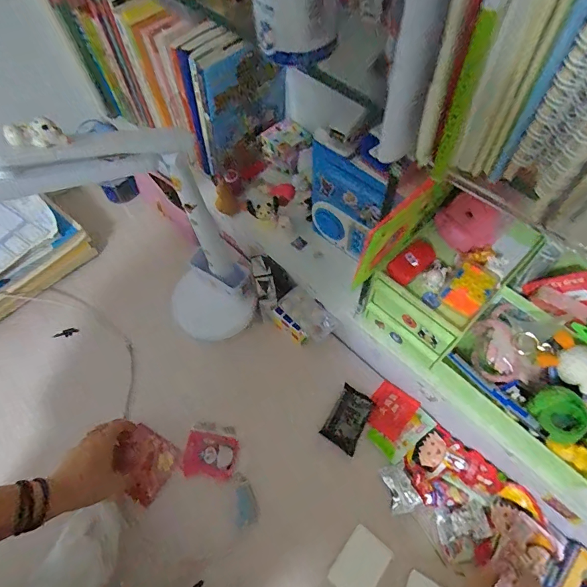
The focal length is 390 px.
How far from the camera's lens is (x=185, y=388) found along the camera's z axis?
783 millimetres

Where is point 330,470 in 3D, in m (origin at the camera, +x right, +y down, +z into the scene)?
(0.051, 0.246, 0.547)

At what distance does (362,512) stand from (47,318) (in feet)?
1.903

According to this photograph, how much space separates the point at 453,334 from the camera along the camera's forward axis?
1.270 feet

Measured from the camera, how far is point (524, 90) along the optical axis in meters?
0.183

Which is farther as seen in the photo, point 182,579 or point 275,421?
point 275,421

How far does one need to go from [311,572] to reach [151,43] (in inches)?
27.34

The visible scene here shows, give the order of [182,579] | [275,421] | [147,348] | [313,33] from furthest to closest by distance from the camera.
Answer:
1. [275,421]
2. [147,348]
3. [182,579]
4. [313,33]

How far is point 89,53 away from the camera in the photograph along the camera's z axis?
2.022 feet

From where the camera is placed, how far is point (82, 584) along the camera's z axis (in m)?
0.477

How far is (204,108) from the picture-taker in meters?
0.522

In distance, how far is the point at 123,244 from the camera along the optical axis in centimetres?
78.6

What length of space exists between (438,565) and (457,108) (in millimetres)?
519

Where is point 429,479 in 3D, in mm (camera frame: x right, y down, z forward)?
(177, 242, 514)

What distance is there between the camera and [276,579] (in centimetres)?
48.1

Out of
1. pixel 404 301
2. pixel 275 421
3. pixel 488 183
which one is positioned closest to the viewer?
pixel 488 183

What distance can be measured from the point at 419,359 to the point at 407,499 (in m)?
0.190

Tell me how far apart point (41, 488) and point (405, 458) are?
43.7cm

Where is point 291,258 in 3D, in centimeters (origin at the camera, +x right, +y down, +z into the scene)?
(-0.3, -5.2, 59.5)

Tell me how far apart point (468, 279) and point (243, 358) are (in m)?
0.541

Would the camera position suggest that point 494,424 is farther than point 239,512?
No

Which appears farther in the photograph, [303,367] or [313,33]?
[303,367]

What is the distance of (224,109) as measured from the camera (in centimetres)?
53.3
